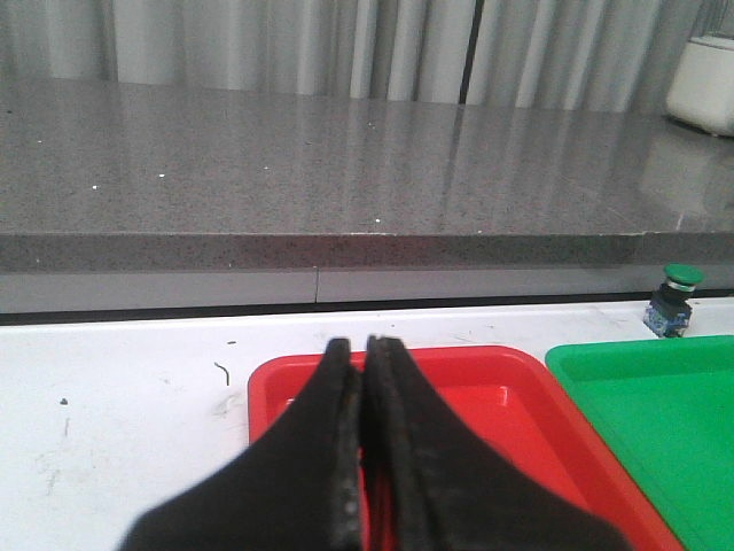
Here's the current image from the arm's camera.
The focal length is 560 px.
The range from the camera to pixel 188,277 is 565 millimetres.
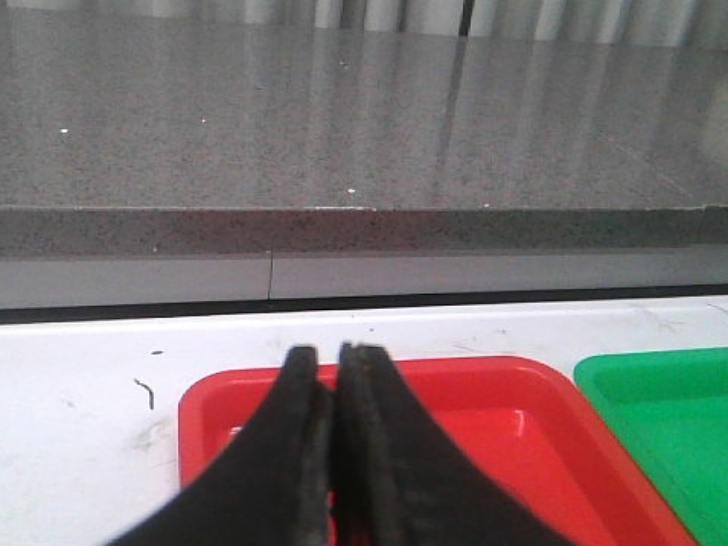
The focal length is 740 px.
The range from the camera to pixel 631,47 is 1259 millimetres.
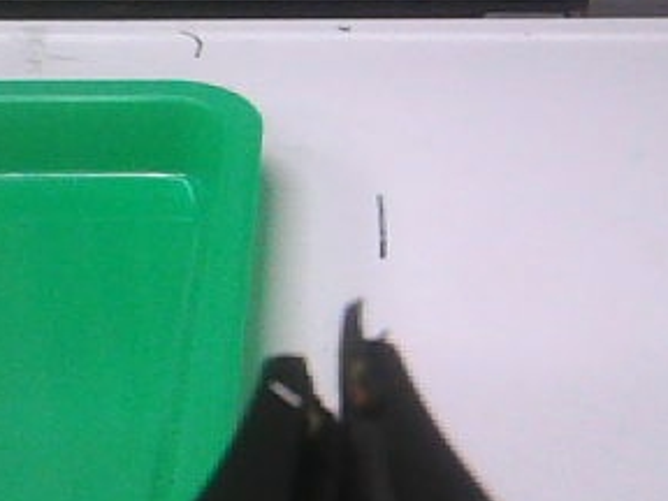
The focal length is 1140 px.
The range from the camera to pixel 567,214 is 416 millimetres.
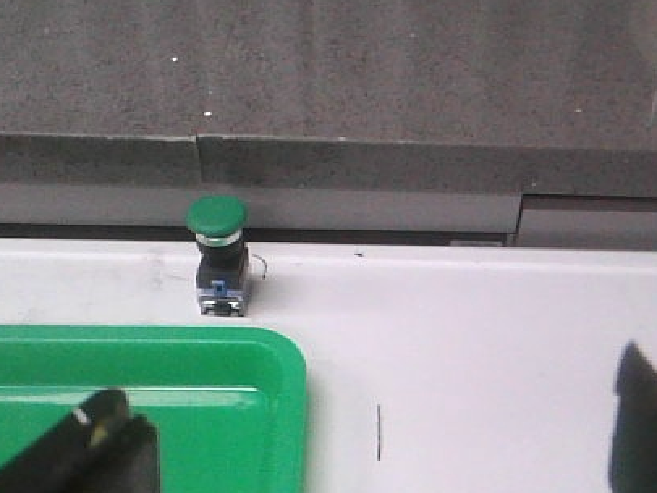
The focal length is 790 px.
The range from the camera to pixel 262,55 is 627 millimetres.
